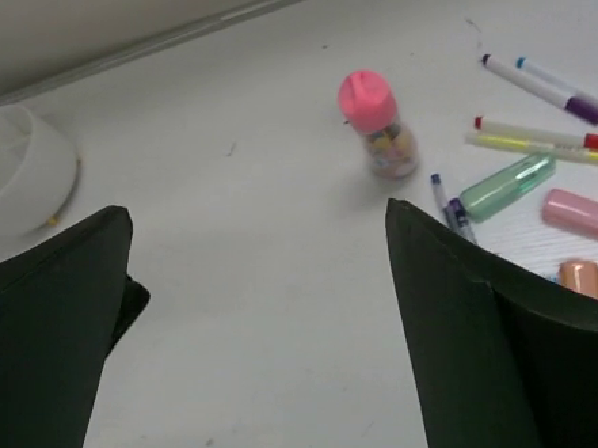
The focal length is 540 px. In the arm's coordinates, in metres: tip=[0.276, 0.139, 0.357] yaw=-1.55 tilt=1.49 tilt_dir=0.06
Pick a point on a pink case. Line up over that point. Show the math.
Pink case: pixel (570, 212)
Spot straight below the gripper: (457, 403)
Gap right in the image ≈ 0.115 m
Gap up in the image ≈ 0.129 m
Image right, in the arm's axes = (cos(yaw), sin(yaw)) = (cos(-1.55), sin(-1.55)) = (0.021, -1.000)
Image up, in the arm's axes = (-sin(yaw), cos(yaw)) = (1.000, 0.021)
Move = gap right × image right + gap up × image up = 0.115 × (0.021, -1.000) + 0.129 × (1.000, 0.021) = (0.131, -0.112) m
New position = tip + move = (0.276, 0.139) + (0.131, -0.112) = (0.407, 0.027) m
Distance to move = √(0.131² + (-0.112)²) = 0.172 m
Already lined up (within 0.02 m)? 0.172 ≥ 0.02, so no
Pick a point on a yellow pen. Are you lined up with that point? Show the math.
Yellow pen: pixel (567, 154)
Spot straight below the gripper: (457, 403)
Gap right in the image ≈ 0.129 m
Gap up in the image ≈ 0.182 m
Image right, in the arm's axes = (cos(yaw), sin(yaw)) = (cos(-1.55), sin(-1.55)) = (0.021, -1.000)
Image up, in the arm's axes = (-sin(yaw), cos(yaw)) = (1.000, 0.021)
Move = gap right × image right + gap up × image up = 0.129 × (0.021, -1.000) + 0.182 × (1.000, 0.021) = (0.185, -0.125) m
New position = tip + move = (0.276, 0.139) + (0.185, -0.125) = (0.461, 0.014) m
Distance to move = √(0.185² + (-0.125)²) = 0.223 m
Lined up (within 0.02 m)? 0.223 ≥ 0.02, so no
